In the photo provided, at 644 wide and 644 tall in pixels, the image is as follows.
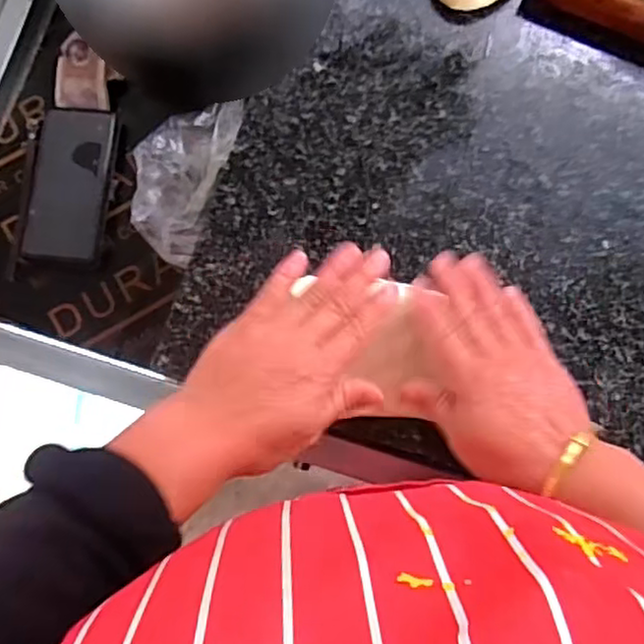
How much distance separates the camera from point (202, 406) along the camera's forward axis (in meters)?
0.40

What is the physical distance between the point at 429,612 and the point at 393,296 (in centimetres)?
27.7

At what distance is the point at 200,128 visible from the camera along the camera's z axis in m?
0.70

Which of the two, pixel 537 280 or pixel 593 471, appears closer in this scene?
pixel 593 471

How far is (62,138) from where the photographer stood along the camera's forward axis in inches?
28.22

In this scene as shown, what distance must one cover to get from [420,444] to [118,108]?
50.9 cm

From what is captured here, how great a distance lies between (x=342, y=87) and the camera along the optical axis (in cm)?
52.5

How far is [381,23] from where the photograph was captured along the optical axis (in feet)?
1.74

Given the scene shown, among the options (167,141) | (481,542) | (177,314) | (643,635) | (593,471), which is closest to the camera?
(643,635)

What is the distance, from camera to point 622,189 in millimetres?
515

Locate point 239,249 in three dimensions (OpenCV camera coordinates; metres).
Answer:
(-0.061, -0.054, 0.510)

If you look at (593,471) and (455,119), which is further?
(455,119)

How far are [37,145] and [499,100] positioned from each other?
48.5 cm

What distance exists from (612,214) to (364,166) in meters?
0.19

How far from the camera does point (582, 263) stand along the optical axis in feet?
1.67

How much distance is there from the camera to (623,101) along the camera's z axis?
525 millimetres

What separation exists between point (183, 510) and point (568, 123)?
0.40 meters

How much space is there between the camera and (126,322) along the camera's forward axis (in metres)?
0.70

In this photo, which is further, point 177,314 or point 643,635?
point 177,314

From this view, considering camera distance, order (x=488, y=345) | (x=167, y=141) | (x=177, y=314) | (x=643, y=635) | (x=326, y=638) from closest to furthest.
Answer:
(x=643, y=635) → (x=326, y=638) → (x=488, y=345) → (x=177, y=314) → (x=167, y=141)

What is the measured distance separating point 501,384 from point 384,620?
22.9cm

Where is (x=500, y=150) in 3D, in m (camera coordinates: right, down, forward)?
(0.138, -0.132, 0.520)

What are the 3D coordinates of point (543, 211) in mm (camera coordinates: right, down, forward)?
(170, -85, 516)
